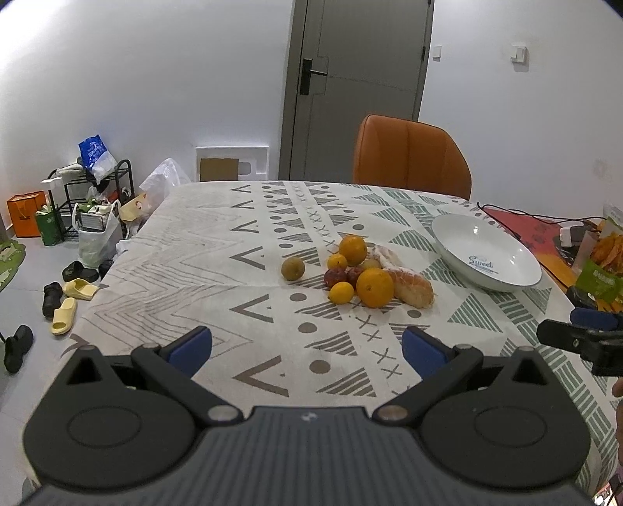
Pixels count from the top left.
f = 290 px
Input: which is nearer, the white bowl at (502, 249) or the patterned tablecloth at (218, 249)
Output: the patterned tablecloth
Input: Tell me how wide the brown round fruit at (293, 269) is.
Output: 2.8 cm
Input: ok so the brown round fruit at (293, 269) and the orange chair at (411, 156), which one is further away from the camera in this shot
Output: the orange chair
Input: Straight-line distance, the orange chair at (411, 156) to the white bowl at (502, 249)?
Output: 57.9 cm
